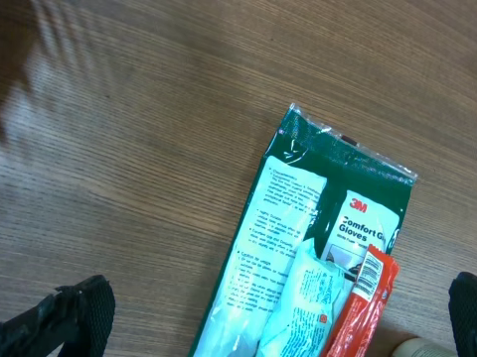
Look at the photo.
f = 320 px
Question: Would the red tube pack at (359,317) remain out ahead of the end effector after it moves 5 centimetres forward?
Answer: Yes

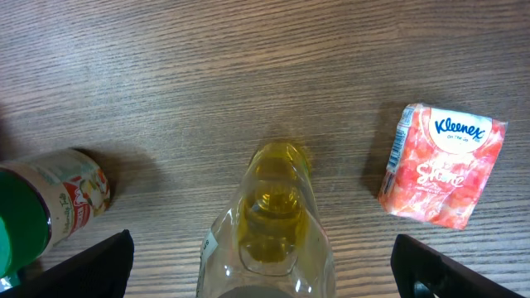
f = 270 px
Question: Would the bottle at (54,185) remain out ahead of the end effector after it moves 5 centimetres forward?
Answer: Yes

